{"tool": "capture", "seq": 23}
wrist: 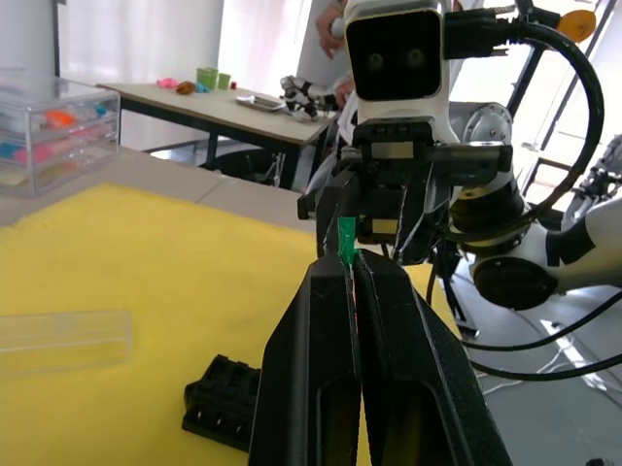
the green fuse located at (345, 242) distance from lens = 9.6 cm.
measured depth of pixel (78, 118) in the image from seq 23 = 59.2 cm.
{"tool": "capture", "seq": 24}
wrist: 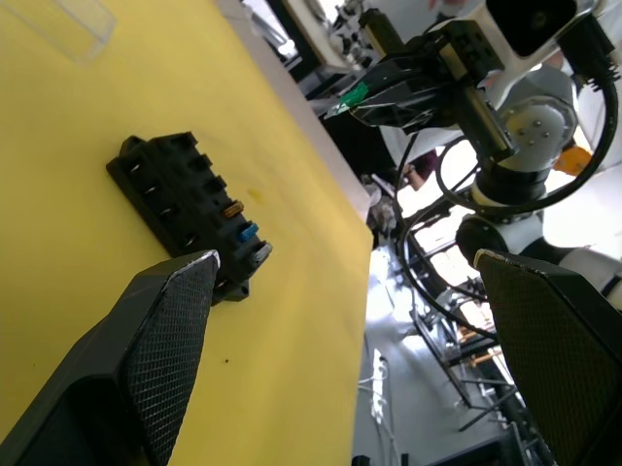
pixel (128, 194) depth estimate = 19.9 cm.
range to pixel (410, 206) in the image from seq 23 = 15.8 cm.
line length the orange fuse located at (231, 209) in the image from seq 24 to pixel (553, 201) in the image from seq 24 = 22.5 cm.
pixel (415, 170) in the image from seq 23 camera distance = 17.6 cm.
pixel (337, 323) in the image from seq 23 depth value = 6.5 cm.
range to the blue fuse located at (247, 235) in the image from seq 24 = 21.7 cm.
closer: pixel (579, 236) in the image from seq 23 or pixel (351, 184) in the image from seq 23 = Pixel (351, 184) in the image from seq 23.
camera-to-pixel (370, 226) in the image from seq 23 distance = 19.5 cm.
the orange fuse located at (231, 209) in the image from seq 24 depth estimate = 21.8 cm.
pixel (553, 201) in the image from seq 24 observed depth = 26.7 cm.
